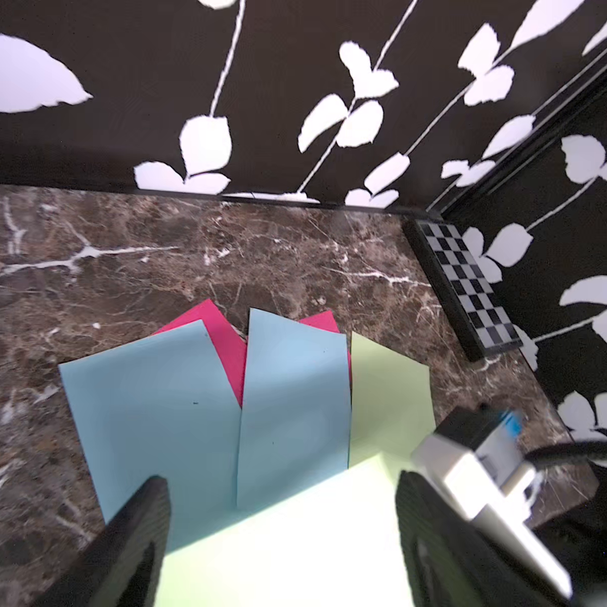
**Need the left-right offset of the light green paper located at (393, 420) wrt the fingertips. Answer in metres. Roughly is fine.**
Something like 0.16 m to the right.

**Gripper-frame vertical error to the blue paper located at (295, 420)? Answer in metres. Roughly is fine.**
Shift 0.22 m down.

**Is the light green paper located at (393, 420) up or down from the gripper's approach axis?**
Go down.

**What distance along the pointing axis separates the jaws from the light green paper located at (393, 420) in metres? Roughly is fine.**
0.28 m from the fingertips.

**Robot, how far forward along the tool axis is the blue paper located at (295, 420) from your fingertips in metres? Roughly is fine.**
That'd be 0.23 m.

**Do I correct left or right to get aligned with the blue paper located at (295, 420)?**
That's right.

